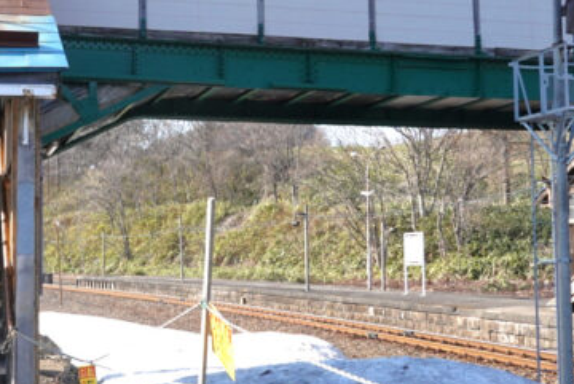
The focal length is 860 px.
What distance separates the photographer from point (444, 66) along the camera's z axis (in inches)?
598

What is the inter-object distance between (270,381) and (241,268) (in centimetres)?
3208

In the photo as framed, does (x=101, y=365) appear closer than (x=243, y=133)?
Yes

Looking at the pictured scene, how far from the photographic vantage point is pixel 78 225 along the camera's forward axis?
59131 mm

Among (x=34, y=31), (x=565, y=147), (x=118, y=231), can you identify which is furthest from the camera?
(x=118, y=231)

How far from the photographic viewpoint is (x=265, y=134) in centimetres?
5445

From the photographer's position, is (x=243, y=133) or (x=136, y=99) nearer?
(x=136, y=99)

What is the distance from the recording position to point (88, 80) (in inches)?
520

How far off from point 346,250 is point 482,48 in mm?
25069

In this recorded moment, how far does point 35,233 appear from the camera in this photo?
775 cm

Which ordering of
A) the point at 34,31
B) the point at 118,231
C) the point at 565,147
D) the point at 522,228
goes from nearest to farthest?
the point at 34,31
the point at 565,147
the point at 522,228
the point at 118,231

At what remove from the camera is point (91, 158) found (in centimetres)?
7086

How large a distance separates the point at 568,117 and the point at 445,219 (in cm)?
2450

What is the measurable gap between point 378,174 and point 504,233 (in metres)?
9.08

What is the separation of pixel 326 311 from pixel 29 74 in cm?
1851

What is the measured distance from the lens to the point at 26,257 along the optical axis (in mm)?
7156

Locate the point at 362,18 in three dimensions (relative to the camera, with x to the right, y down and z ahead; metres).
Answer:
(1.26, -2.94, 14.67)

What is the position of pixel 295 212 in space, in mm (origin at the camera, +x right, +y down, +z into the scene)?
(369, 992, 42011)

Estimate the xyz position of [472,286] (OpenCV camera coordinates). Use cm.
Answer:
(660, 336, 3171)

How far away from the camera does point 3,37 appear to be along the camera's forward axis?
7468 millimetres

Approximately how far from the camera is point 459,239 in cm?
3532

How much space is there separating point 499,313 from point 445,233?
16484mm

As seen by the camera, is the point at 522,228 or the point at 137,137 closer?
the point at 522,228
